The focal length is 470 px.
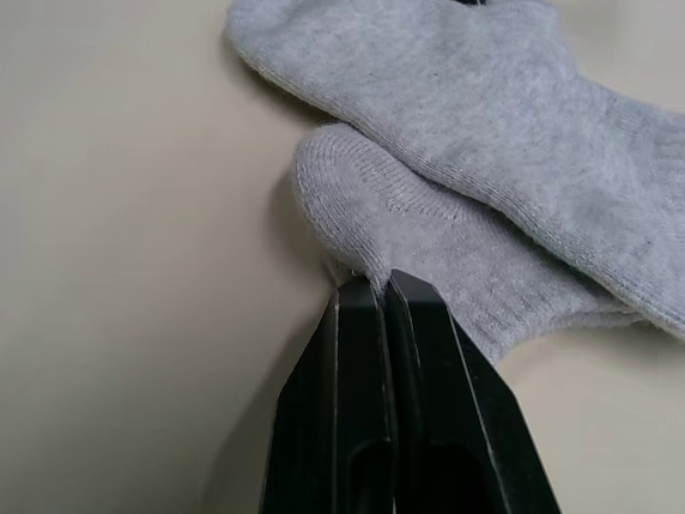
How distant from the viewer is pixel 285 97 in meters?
0.147

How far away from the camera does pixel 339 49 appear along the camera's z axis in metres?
0.131

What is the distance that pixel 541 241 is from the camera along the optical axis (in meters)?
0.103

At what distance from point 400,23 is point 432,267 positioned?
0.080 metres

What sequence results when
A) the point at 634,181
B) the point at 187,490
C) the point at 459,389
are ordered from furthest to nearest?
the point at 634,181 → the point at 187,490 → the point at 459,389

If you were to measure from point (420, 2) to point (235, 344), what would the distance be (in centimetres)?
11.6

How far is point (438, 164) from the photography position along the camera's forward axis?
0.113 meters

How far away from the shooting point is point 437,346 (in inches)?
2.66

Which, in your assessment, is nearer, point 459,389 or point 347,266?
point 459,389

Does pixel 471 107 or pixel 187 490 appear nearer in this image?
pixel 187 490

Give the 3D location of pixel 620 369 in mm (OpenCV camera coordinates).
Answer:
(65, 26, 108)

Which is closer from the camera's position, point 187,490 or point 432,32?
point 187,490

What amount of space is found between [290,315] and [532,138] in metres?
0.077

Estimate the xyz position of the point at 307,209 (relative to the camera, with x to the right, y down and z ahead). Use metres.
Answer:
(-0.007, -0.010, 0.099)

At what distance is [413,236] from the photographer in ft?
0.350

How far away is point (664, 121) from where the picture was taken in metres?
0.135

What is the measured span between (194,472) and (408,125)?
0.301 ft

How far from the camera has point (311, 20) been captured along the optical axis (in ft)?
0.439

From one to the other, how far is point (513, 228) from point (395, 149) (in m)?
0.034

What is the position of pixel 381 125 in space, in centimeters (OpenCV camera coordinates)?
(1.0, -3.3, 11.9)

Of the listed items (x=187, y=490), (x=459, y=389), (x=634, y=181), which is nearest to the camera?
(x=459, y=389)

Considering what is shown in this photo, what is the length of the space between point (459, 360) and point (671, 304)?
59 mm

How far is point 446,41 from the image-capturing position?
136mm
